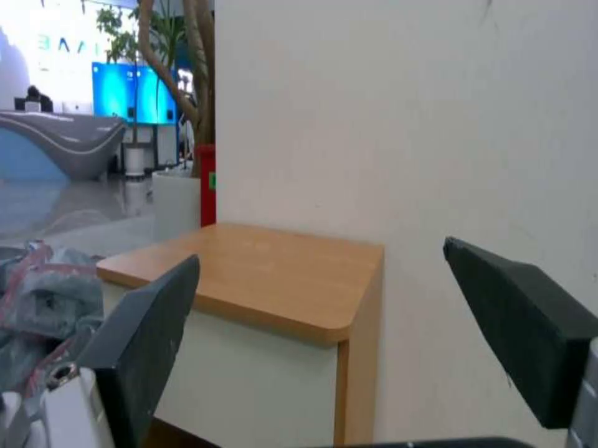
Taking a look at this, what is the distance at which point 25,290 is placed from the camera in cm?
78.5

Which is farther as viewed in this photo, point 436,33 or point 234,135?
point 234,135

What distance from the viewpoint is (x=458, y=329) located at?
622 millimetres

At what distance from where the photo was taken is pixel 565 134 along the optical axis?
1.659ft

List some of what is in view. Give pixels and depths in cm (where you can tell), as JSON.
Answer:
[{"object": "table", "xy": [261, 274]}, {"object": "wall", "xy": [405, 124], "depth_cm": 59.5}]

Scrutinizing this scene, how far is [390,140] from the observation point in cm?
61.1

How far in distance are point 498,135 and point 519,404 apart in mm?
404

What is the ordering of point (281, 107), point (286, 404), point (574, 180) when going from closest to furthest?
point (286, 404) < point (574, 180) < point (281, 107)

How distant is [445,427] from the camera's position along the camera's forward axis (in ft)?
2.184

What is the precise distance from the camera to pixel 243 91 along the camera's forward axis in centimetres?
71.4

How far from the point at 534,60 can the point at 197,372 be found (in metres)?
0.657

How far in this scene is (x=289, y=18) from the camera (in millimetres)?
646

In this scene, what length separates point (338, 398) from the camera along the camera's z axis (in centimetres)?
35.8

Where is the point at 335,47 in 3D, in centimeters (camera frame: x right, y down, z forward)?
(7.5, -27.7, 62.1)

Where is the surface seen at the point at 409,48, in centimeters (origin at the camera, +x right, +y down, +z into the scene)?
(20.9, -25.4, 57.1)

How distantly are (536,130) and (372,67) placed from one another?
29.8cm

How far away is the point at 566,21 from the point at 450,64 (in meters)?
0.169

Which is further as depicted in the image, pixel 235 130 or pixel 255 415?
pixel 235 130
